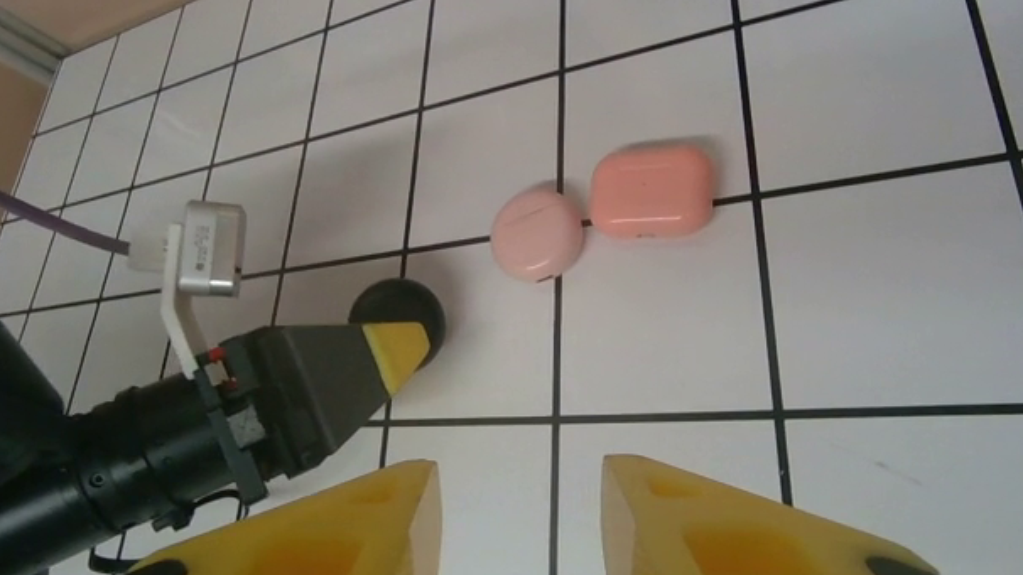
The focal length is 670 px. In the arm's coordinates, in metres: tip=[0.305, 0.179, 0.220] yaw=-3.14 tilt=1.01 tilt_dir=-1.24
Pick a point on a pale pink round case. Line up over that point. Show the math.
Pale pink round case: at (537, 235)
Going straight down, the gripper lands at: (767, 543)
Error right in the image ≈ -0.082 m
Error up in the image ≈ 0.144 m
Image right, in the arm's axes = (cos(yaw), sin(yaw)) = (cos(-3.14), sin(-3.14)) = (-1.000, -0.002)
Image up, in the arm's axes = (-sin(yaw), cos(yaw)) = (0.002, -1.000)
Move = error right × image right + error up × image up = -0.082 × (-1.000, -0.002) + 0.144 × (0.002, -1.000) = (0.082, -0.144) m
Target = tip + move = (0.305, 0.179) + (0.082, -0.144) = (0.387, 0.035) m
Length of the move = √(0.082² + (-0.144)²) = 0.166 m
Already lined up (within 0.02 m)? 0.166 ≥ 0.02, so no
